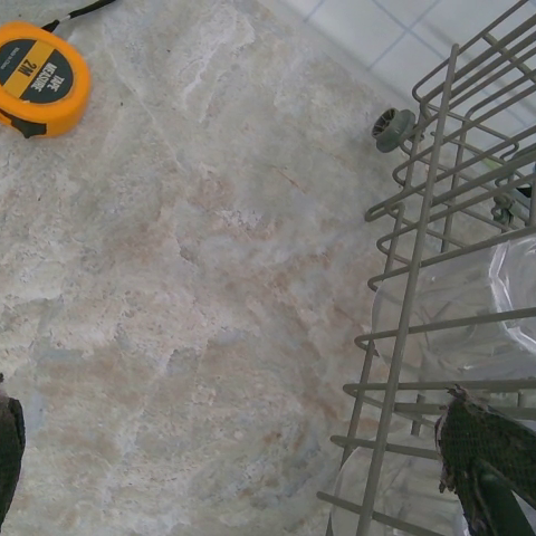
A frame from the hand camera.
Measured from the camera, the orange tape measure located at (22,78) is 235 mm away.
To center on the orange tape measure located at (22,78), the arm must translate left.
